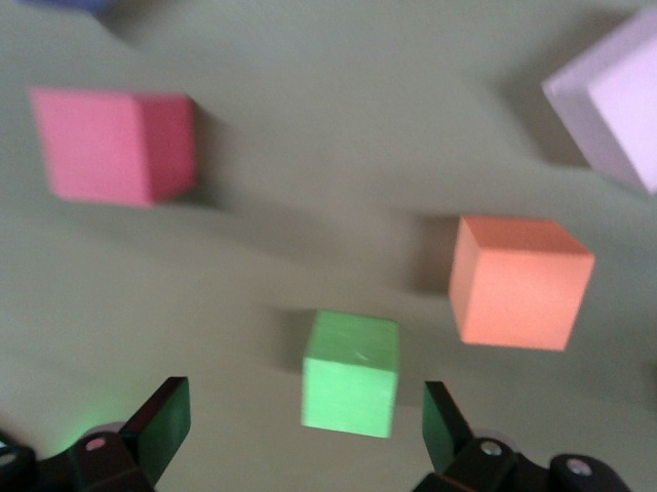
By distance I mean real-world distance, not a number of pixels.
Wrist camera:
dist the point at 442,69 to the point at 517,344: 17.1 cm.
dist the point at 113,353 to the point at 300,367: 17.2 cm.
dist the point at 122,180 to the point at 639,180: 27.1 cm.
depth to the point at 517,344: 23.7 cm.
